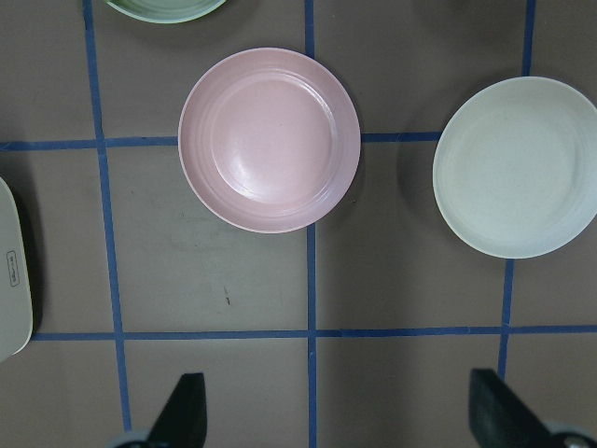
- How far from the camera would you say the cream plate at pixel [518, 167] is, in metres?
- I'd say 0.50 m.
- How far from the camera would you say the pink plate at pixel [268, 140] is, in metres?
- I'd say 0.50 m.
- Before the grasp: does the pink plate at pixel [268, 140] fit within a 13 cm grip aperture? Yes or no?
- No
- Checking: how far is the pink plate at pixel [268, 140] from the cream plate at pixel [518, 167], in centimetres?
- Roughly 29 cm in a straight line.
